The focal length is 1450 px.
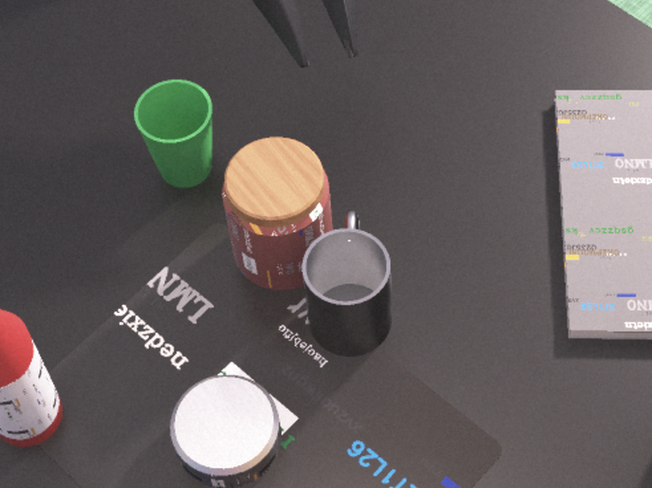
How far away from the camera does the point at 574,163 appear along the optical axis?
1263mm

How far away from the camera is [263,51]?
4.469 ft

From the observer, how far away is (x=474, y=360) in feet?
3.890

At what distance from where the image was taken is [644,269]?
1.205 metres

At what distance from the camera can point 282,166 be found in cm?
115.5

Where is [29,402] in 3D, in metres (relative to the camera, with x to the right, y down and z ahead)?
(-0.226, 0.121, 1.109)

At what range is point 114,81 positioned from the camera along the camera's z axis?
4.436ft

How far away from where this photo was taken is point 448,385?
1175mm

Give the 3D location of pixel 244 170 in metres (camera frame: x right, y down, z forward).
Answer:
(-0.065, -0.059, 1.154)

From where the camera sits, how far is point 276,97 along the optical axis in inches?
52.48

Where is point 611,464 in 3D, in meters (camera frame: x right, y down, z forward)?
(0.221, 0.171, 1.134)

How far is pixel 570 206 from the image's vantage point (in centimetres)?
124.1
